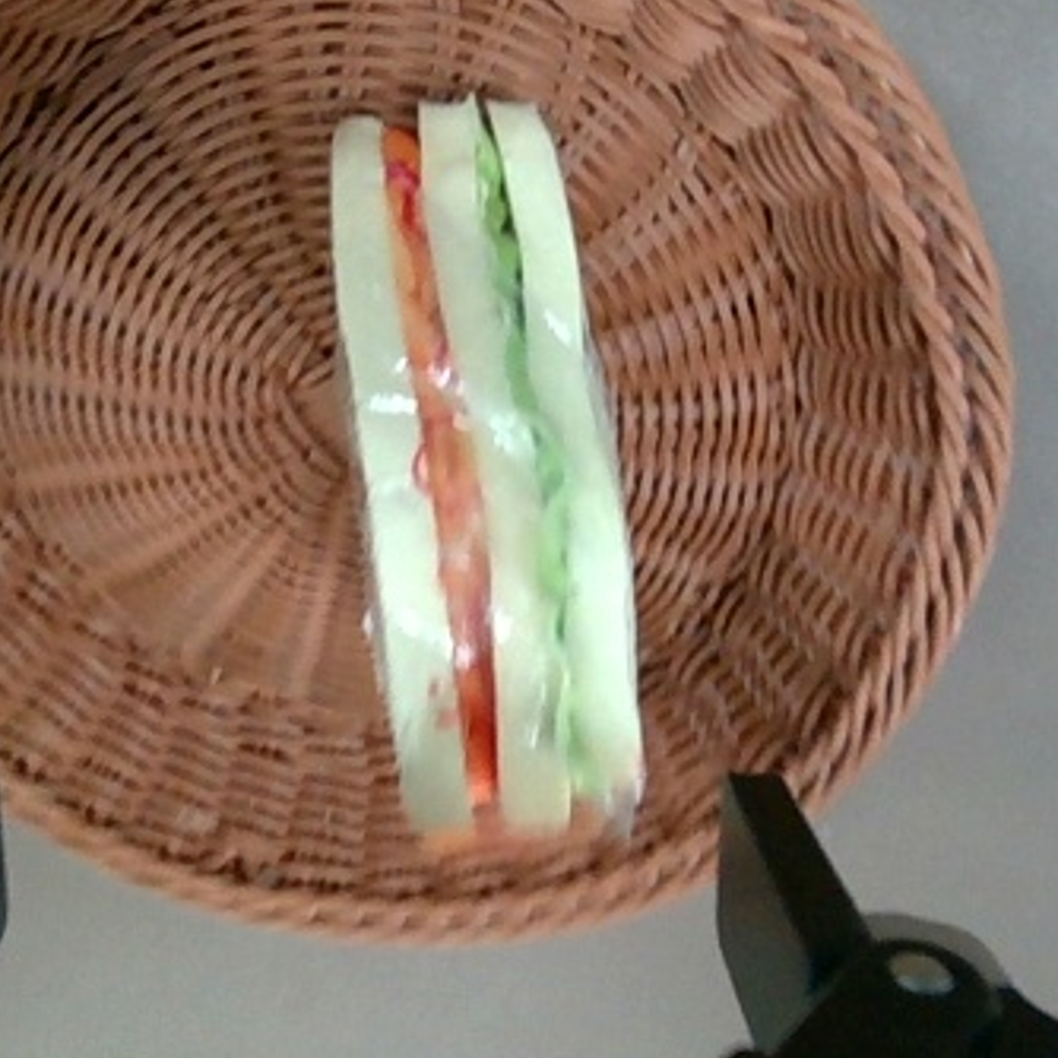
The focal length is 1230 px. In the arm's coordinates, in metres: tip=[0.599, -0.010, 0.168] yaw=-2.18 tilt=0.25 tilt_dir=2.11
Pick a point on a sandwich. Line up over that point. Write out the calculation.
Sandwich: at (479, 479)
Where the gripper would land: (438, 512)
Error right in the image ≈ 0.008 m
Error up in the image ≈ 0.004 m
Image right, in the arm's axes = (cos(yaw), sin(yaw)) = (cos(-2.18), sin(-2.18)) = (-0.572, -0.820)
Image up, in the arm's axes = (-sin(yaw), cos(yaw)) = (0.820, -0.572)
Move = error right * image right + error up * image up = 0.008 * (-0.572, -0.820) + 0.004 * (0.820, -0.572) = (-0.001, -0.009) m
Target = tip + move = (0.599, -0.010) + (-0.001, -0.009) = (0.598, -0.019) m
Distance to move = sqrt((-0.001)^2 + (-0.009)^2) = 0.009 m
Lined up before moving (within 0.02 m)? 0.009 < 0.02, so yes
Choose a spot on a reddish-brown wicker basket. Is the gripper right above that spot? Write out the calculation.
Reddish-brown wicker basket: at (11, 286)
Where the gripper would land: (438, 512)
Error right in the image ≈ -0.120 m
Error up in the image ≈ 0.016 m
Image right, in the arm's axes = (cos(yaw), sin(yaw)) = (cos(-2.18), sin(-2.18)) = (-0.572, -0.820)
Image up, in the arm's axes = (-sin(yaw), cos(yaw)) = (0.820, -0.572)
Move = error right * image right + error up * image up = -0.120 * (-0.572, -0.820) + 0.016 * (0.820, -0.572) = (0.082, 0.089) m
Target = tip + move = (0.599, -0.010) + (0.082, 0.089) = (0.681, 0.079) m
Distance to move = sqrt(0.082^2 + 0.089^2) = 0.121 m
Lined up (within 0.02 m)? 0.121 >= 0.02, so no
